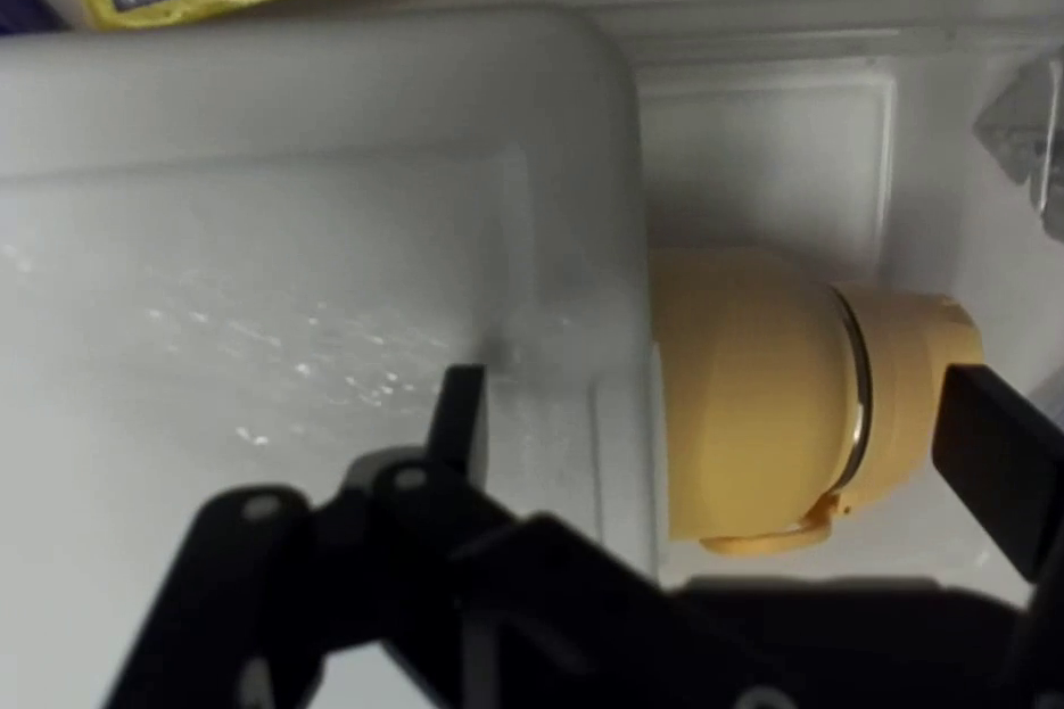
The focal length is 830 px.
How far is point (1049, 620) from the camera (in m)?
0.080
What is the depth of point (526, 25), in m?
0.142
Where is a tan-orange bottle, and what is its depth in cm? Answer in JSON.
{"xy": [761, 389], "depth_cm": 23.5}
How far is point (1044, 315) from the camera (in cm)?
33.9
